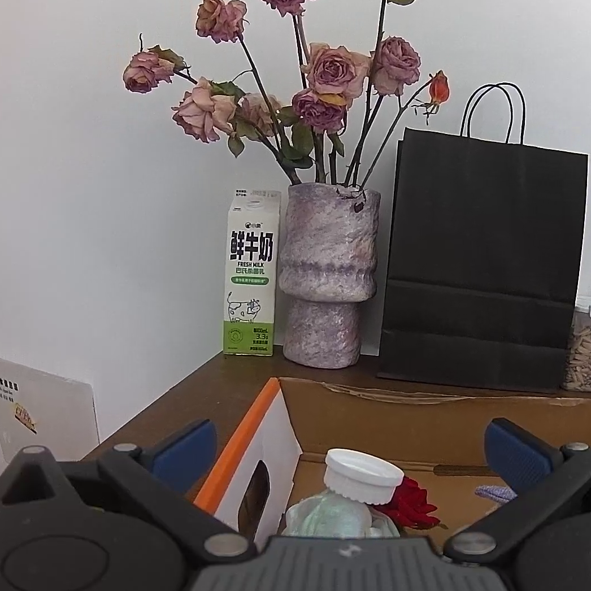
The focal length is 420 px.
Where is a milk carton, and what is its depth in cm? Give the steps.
Pixel: (250, 273)
Endpoints: (247, 354), (255, 190)
Size in the image = sqrt((255 - 247)^2 + (354 - 190)^2) = 164 px
Actual size ≈ 23.3 cm
Depth = focal length * actual size / size in the image = 420 * 23.3 / 164 = 59.7 cm
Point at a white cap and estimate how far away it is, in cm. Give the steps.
Pixel: (364, 476)
Endpoints: (325, 464), (395, 489)
Size in the image = sqrt((395 - 325)^2 + (489 - 464)^2) = 74 px
Actual size ≈ 3.8 cm
Depth = focal length * actual size / size in the image = 420 * 3.8 / 74 = 21.6 cm
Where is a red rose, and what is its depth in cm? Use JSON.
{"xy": [411, 504], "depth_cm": 21.5}
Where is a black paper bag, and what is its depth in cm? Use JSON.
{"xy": [485, 261], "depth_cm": 51.6}
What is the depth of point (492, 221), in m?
0.509
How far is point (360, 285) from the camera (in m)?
0.543
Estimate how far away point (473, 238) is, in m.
0.515
